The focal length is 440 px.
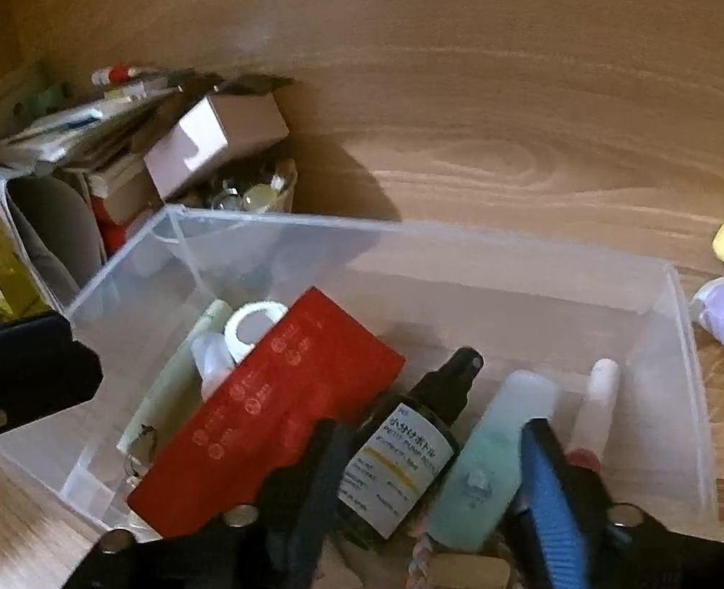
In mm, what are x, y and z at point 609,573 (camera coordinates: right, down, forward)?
(41, 48, 55)

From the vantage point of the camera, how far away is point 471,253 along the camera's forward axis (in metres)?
0.180

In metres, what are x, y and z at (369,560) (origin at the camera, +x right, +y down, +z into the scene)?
(0.000, 0.103, 0.151)

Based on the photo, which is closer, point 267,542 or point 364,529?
point 267,542

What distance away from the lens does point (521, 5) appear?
19.3 centimetres

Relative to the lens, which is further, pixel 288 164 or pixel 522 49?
pixel 288 164

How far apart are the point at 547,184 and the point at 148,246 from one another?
240 mm

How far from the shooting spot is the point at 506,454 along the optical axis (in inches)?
5.82

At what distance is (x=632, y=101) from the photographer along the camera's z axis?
0.200 meters

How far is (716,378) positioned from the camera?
0.183 m

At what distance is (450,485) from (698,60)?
0.250 metres

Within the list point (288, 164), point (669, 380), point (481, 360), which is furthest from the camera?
point (288, 164)

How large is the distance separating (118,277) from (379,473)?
6.35 inches

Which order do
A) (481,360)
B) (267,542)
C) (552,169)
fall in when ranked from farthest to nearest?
(552,169)
(481,360)
(267,542)

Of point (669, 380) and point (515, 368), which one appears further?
point (515, 368)

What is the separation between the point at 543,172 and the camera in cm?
25.4

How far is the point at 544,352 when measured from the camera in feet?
0.663

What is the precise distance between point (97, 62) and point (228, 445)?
14.75 inches

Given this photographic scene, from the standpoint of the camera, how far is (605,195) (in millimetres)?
244

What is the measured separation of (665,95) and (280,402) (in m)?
0.255

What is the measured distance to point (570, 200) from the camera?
0.844ft

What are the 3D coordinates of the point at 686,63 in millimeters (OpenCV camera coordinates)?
(170, -133, 170)

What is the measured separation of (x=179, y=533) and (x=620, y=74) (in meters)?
0.305
